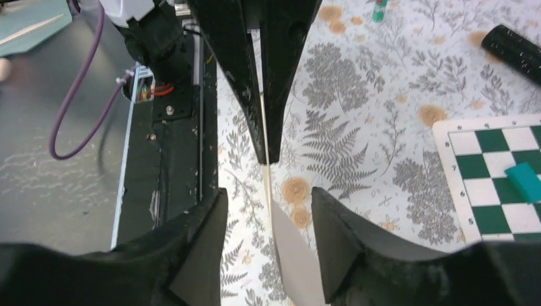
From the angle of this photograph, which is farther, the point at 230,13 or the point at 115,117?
the point at 115,117

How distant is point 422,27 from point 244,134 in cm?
37.1

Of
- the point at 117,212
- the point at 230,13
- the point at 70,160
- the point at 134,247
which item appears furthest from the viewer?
the point at 70,160

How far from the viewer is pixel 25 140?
0.527 m

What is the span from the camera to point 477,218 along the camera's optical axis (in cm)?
36.8

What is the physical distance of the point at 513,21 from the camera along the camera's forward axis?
0.498m

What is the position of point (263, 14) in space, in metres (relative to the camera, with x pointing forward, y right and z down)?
(0.113, -0.003, -0.054)

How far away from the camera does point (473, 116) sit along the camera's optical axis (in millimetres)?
431

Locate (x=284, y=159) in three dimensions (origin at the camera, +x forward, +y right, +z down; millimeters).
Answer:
(442, 22, 10)

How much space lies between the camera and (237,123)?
482 millimetres

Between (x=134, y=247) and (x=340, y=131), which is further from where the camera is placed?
(x=340, y=131)

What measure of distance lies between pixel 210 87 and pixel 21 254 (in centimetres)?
51.7

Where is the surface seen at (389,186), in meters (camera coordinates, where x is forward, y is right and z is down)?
(0.402, 0.165, 0.047)

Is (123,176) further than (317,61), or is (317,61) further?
(317,61)

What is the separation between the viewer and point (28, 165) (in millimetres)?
501

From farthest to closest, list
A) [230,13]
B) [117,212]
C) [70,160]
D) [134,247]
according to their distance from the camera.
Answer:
[70,160] → [117,212] → [230,13] → [134,247]

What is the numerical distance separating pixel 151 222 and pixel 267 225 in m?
0.172

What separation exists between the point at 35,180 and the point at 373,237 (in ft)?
1.924

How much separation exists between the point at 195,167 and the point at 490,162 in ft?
1.395

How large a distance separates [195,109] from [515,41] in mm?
513

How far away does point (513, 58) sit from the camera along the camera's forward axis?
0.443 metres

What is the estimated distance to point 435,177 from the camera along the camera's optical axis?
1.307ft

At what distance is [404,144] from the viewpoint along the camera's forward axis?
0.425m
